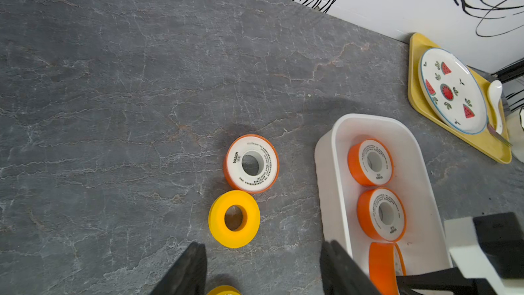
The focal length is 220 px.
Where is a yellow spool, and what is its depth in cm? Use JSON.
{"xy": [232, 239], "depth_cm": 24.7}
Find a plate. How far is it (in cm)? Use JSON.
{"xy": [456, 101], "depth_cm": 51.7}
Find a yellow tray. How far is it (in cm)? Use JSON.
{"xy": [482, 141], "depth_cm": 51.1}
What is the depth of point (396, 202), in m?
0.338
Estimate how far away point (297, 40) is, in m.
0.417
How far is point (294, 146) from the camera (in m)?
0.341
